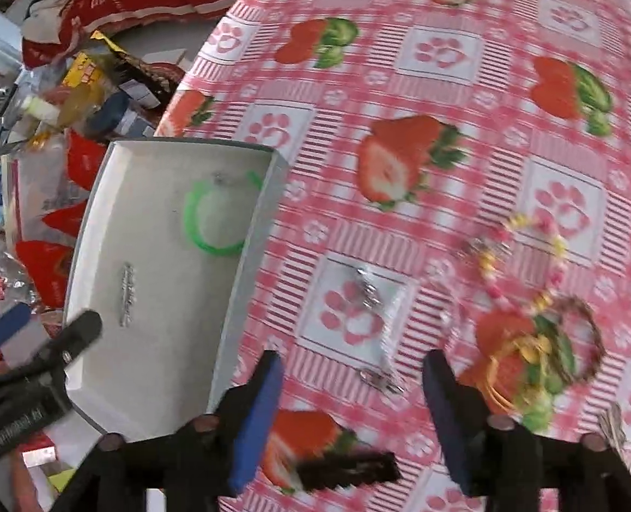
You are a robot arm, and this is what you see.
the spot at (358,282) depth value = 24.1 centimetres
the spot at (486,48) depth from viewpoint = 24.1 centimetres
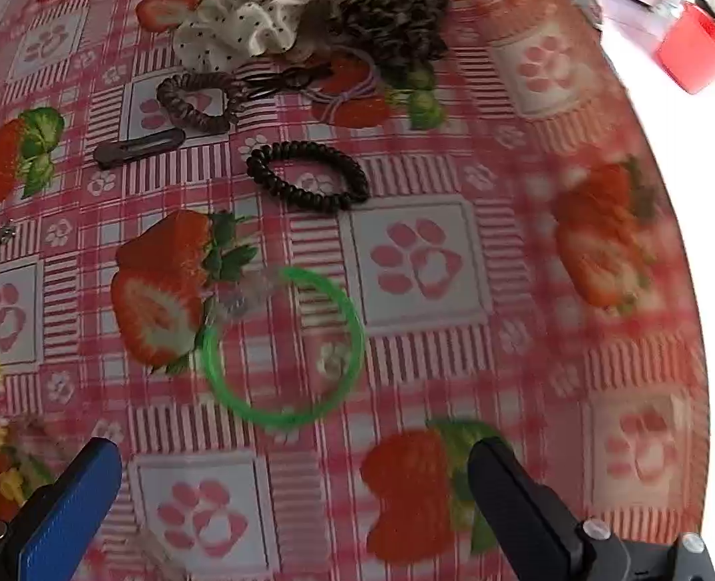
the spot at (294,356) depth value = 20.1 centimetres
the spot at (561,157) depth from viewpoint = 23.1 centimetres
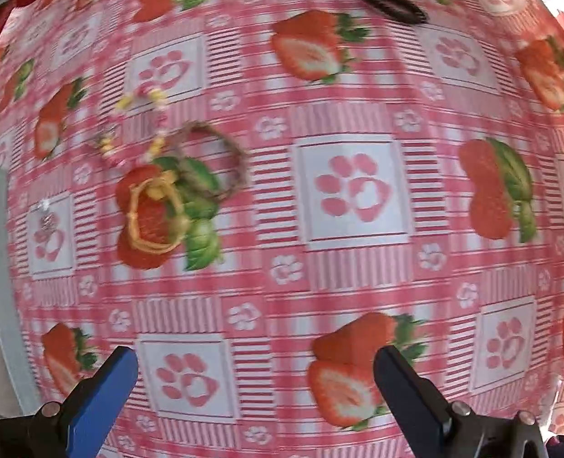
the spot at (236,393) depth value = 17.0 centimetres
the spot at (21,277) depth from viewpoint = 19.1 centimetres
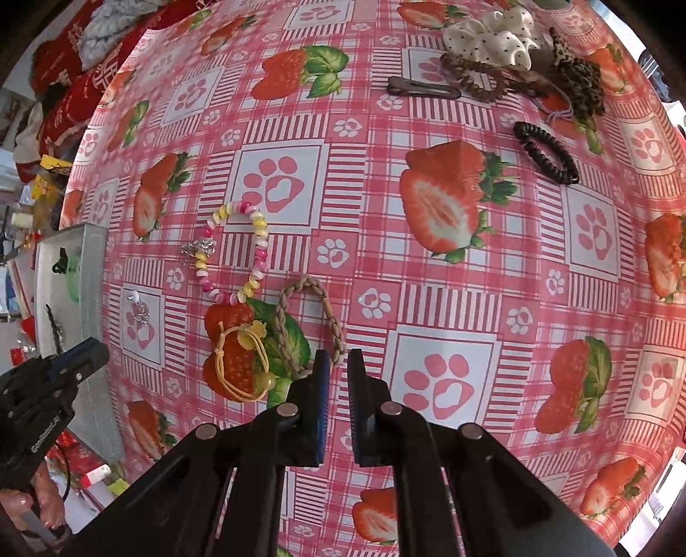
the spot at (312,327) depth value = 16.7 centimetres
the spot at (144,140) depth from viewpoint = 20.7 centimetres
